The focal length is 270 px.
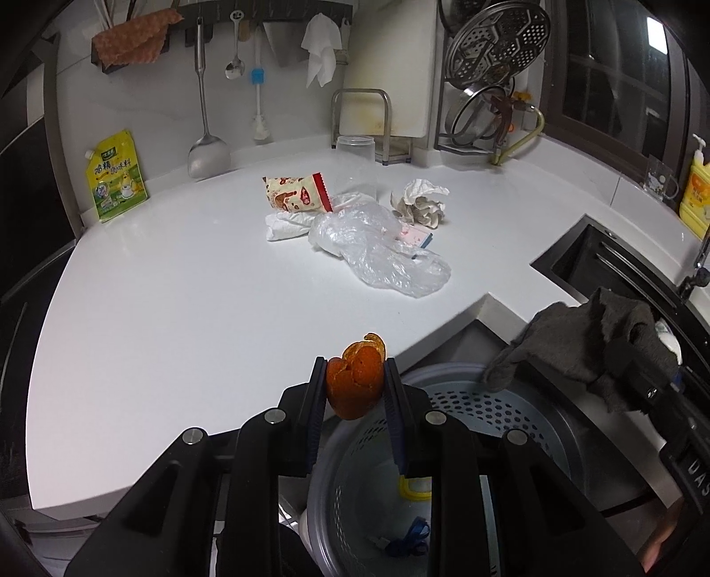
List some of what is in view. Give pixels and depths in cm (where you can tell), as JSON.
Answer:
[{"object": "white tabletop", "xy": [178, 311], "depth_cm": 20.7}, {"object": "clear plastic bag", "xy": [382, 249]}, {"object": "red-and-white snack wrapper", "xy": [297, 193], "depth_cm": 26.0}, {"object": "yellow-green pouch", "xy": [116, 175]}, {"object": "glass jar", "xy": [355, 149]}]

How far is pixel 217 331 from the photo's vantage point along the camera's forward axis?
0.635 ft

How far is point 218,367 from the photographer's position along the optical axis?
0.556 feet

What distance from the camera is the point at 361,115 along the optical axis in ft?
1.706

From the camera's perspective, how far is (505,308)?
22.5cm

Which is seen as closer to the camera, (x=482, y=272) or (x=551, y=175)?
(x=482, y=272)

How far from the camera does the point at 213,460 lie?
0.062m

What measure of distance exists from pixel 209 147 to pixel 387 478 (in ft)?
2.266

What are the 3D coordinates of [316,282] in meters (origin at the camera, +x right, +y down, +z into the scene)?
(-0.034, -0.012, 0.239)

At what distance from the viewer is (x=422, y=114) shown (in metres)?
0.410

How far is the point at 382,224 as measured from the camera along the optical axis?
0.250 meters

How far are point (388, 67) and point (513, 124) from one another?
0.390 meters

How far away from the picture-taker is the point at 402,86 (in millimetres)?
408

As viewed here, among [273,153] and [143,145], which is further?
[273,153]

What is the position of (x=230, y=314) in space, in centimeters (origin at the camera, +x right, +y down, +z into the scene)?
(-10.3, 1.4, 20.7)

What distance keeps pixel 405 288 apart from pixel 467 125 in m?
0.440

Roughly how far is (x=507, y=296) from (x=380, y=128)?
448 millimetres

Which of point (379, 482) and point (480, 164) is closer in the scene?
point (379, 482)
